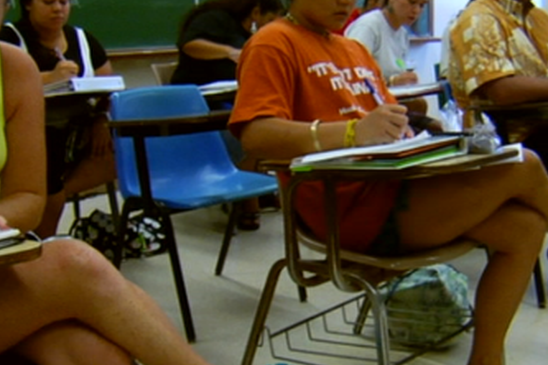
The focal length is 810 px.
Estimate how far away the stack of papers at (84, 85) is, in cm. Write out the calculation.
Edge pixels: (43, 88), (124, 83)
Actual size ≈ 26.3 cm
Size in the image = √((124 − 43)² + (88 − 83)²) = 81 px
Depth = focal length × actual size / size in the image = 810 × 26.3 / 81 = 263.0 cm
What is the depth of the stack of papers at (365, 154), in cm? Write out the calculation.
Edge pixels: (293, 170), (462, 140)
Actual size ≈ 34.9 cm
Size in the image = √((462 − 293)² + (170 − 140)²) = 172 px
Depth = focal length × actual size / size in the image = 810 × 34.9 / 172 = 164.4 cm
